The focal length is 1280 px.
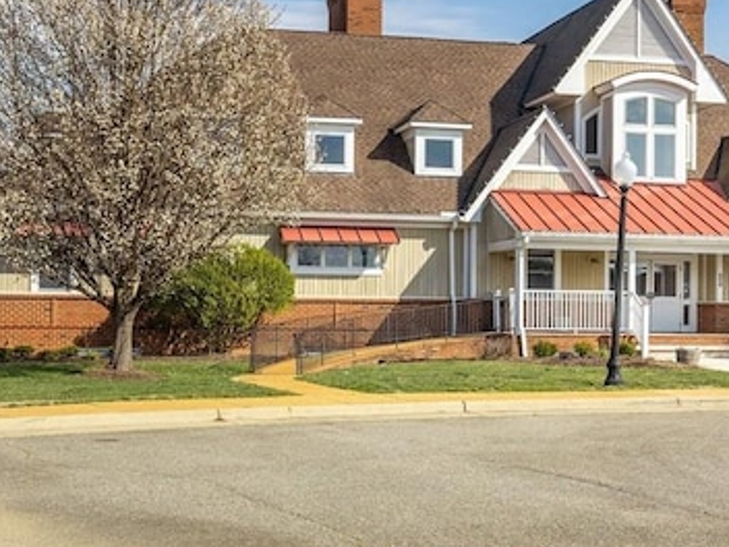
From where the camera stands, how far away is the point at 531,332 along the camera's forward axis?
29.0 m

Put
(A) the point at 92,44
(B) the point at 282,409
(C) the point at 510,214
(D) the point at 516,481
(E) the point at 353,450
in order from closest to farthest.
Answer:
(D) the point at 516,481
(E) the point at 353,450
(B) the point at 282,409
(A) the point at 92,44
(C) the point at 510,214

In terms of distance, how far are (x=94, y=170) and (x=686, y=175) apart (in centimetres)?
1733

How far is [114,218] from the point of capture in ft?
75.0

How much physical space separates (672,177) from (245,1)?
14033mm

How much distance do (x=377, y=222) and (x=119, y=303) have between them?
885 centimetres

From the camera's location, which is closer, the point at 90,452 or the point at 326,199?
the point at 90,452

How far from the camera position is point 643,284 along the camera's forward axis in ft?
108

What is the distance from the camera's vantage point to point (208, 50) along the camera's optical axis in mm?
22941

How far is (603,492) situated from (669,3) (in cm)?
2990

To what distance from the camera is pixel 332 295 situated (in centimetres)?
3144

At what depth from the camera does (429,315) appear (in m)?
31.2

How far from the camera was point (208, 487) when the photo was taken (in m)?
11.6

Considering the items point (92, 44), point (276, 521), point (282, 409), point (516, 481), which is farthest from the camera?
point (92, 44)

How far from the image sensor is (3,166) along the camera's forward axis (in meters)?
22.9

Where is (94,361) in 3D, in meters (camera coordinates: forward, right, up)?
(27.55, -5.66, -1.84)

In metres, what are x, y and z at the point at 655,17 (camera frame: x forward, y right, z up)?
(33.35, 7.76, 6.83)

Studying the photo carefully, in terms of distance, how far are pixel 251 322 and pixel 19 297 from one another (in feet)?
17.8

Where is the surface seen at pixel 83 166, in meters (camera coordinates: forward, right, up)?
(22.58, -4.86, 1.86)

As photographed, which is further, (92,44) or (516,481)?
(92,44)

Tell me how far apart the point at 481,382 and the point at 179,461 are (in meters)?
9.01

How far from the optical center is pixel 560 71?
33.9 m
